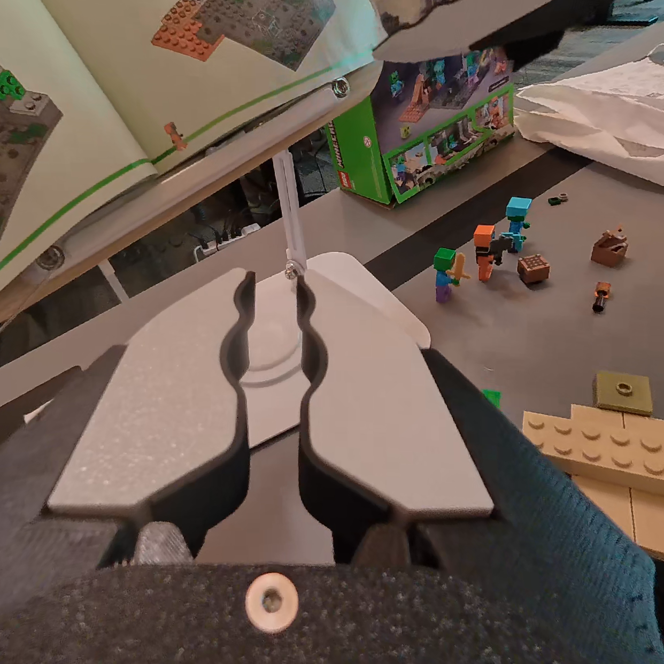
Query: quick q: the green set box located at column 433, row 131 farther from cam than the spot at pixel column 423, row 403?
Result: yes
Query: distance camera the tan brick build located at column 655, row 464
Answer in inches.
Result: 6.0 inches
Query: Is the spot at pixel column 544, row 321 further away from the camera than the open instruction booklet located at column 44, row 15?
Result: yes
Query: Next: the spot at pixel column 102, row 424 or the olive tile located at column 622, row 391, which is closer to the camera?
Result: the spot at pixel column 102, row 424
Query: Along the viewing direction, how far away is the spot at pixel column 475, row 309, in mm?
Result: 344 millimeters
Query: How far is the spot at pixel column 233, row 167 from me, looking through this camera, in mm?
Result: 226 millimeters
